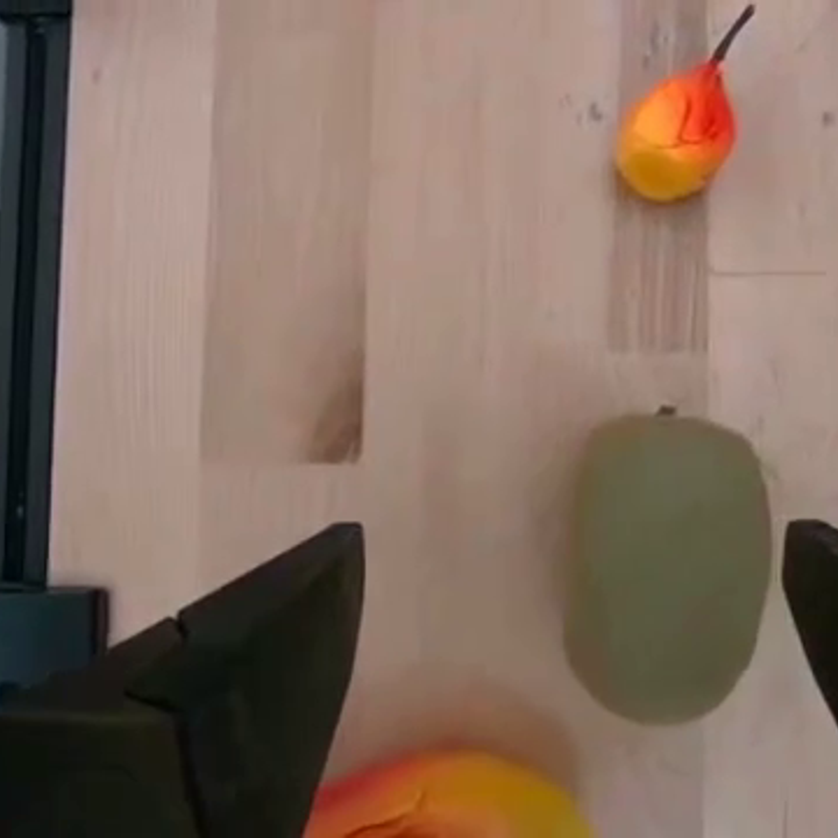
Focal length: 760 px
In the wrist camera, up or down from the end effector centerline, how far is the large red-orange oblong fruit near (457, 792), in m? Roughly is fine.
down by 0.08 metres
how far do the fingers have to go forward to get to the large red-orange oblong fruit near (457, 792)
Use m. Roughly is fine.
approximately 0.04 metres
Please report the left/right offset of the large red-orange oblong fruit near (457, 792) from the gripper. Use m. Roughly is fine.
left by 0.02 metres
